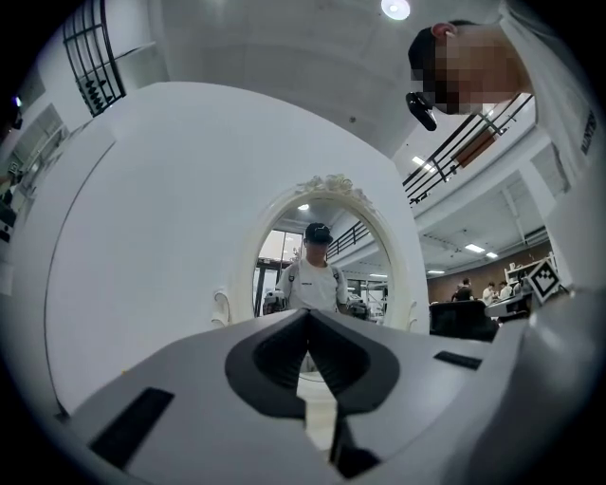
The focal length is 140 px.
Question: Could you figure out which of pixel (215, 243) and pixel (414, 217) is farther away?
Answer: pixel (414, 217)

Question: Could you figure out which of pixel (390, 176) and pixel (202, 289) is farther away?
Answer: pixel (390, 176)

Question: Could you figure out which of pixel (422, 225) and pixel (407, 221) is farther away?
Answer: pixel (422, 225)

Question: Can you tell how far pixel (221, 319) is from the camera? A rough figure will do.
Answer: roughly 28 cm

Question: Estimate the real-world distance between pixel (221, 319) and pixel (215, 243). A rough figure will do.
Answer: roughly 18 cm

Question: Give the 3D distance separating pixel (407, 221) and pixel (202, 289). A rough figure will do.
Answer: roughly 82 cm

